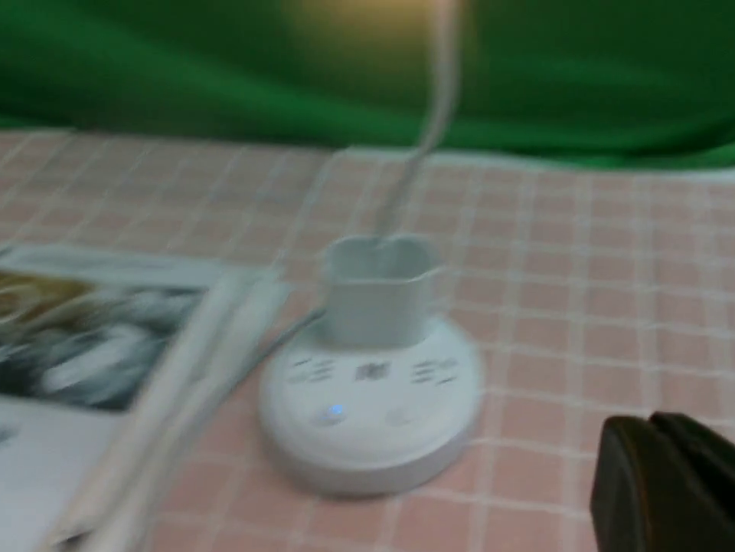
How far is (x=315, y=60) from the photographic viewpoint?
2.121 feet

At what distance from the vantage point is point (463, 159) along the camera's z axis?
0.643m

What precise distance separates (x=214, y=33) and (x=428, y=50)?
0.199 m

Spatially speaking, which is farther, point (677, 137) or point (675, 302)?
point (677, 137)

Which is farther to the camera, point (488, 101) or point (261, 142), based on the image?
point (261, 142)

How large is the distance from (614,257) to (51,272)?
0.414 m

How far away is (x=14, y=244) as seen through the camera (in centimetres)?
53.4

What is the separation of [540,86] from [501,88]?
0.112ft

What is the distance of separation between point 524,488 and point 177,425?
0.692 feet

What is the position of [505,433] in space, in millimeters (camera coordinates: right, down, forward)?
(83, 95, 414)

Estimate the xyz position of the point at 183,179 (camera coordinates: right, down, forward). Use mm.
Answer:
(-169, -89, 649)

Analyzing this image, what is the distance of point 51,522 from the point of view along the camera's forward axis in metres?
0.352

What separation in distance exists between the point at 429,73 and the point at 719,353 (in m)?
0.341

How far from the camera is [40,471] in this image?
375mm

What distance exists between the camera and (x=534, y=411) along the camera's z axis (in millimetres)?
425

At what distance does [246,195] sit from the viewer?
0.625 meters

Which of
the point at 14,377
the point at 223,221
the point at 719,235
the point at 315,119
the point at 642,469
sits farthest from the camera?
the point at 315,119

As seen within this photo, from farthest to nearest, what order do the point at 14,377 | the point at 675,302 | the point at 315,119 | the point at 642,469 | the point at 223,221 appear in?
the point at 315,119
the point at 223,221
the point at 675,302
the point at 14,377
the point at 642,469

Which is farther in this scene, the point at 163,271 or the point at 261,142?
the point at 261,142

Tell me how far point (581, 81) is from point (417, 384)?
1.122 feet

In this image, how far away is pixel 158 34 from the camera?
666 mm

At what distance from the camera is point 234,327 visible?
48.8 centimetres

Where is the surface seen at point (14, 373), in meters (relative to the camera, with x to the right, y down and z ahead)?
(-0.214, 0.059, 0.431)
